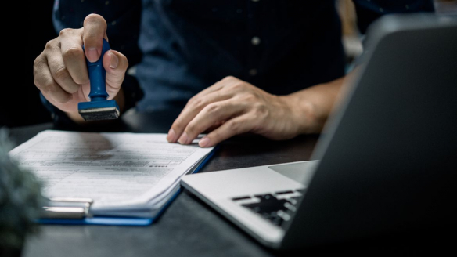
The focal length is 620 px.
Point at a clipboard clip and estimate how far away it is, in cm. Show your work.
Pixel: (66, 208)
Opposite edges: (41, 210), (90, 206)
Size in the image = √((90 − 41)² + (210 − 206)²) = 49 px
Physical size ≈ 5.4 cm
Distance = focal length × physical size ÷ size in the image = 620 × 5.4 ÷ 49 = 68.3 cm
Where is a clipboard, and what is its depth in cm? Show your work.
Pixel: (84, 205)
Opposite edges: (37, 222), (214, 153)
Size in the image = √((214 − 37)² + (222 − 153)²) = 190 px
Physical size ≈ 20.9 cm
Distance = focal length × physical size ÷ size in the image = 620 × 20.9 ÷ 190 = 68.2 cm
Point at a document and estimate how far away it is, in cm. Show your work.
Pixel: (109, 168)
Opposite edges: (12, 158), (191, 171)
Size in the image = √((191 − 12)² + (171 − 158)²) = 179 px
Physical size ≈ 24.0 cm
Distance = focal length × physical size ÷ size in the image = 620 × 24.0 ÷ 179 = 83.1 cm
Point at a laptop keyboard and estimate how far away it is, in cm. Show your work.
Pixel: (272, 204)
Opposite edges: (232, 199), (296, 204)
Size in the image = √((296 − 232)² + (204 − 199)²) = 64 px
Physical size ≈ 6.9 cm
Distance = focal length × physical size ÷ size in the image = 620 × 6.9 ÷ 64 = 66.8 cm
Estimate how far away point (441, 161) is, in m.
0.603
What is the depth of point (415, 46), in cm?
53.8
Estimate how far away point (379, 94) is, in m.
0.549
